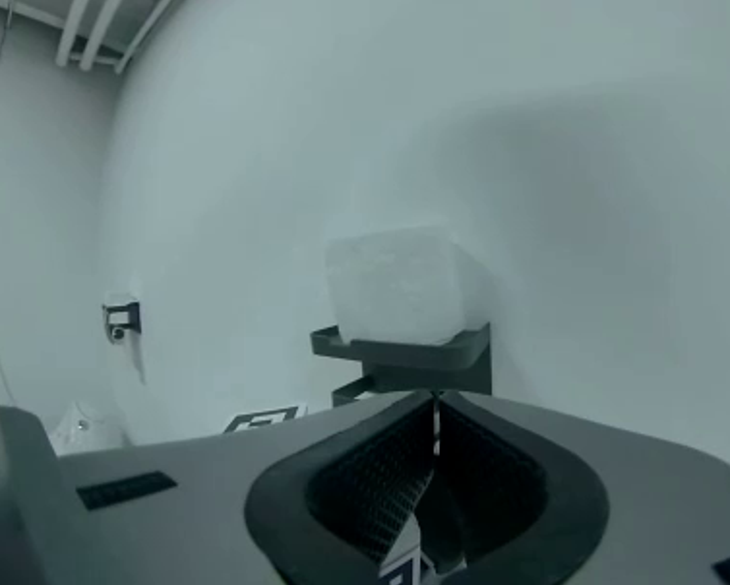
how far is point (688, 192) from point (529, 274) in real life
Measure in mm. Tell me briefly.
Answer: approx 179 millimetres
Which is nearest the camera out of point (287, 450) and the roll at (392, 279)? Tell me briefly.
Answer: Looks like point (287, 450).
What's the z-distance of point (529, 274) from the camera, in mm? Tell me briefly.
Answer: Somewhere near 253 millimetres.
How far away from the viewer does the holder at (409, 355) sit, in mm? Tell me briefly.
Answer: Estimated at 242 millimetres.
